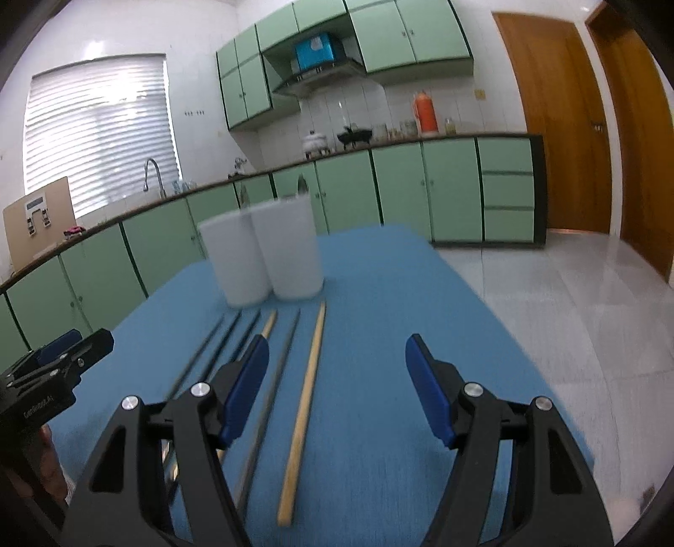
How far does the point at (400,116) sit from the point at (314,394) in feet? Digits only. 7.5
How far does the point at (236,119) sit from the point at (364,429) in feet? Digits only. 9.0
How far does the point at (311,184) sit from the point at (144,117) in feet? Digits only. 5.4
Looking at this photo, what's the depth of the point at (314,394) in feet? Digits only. 0.6
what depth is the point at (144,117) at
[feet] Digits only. 4.5
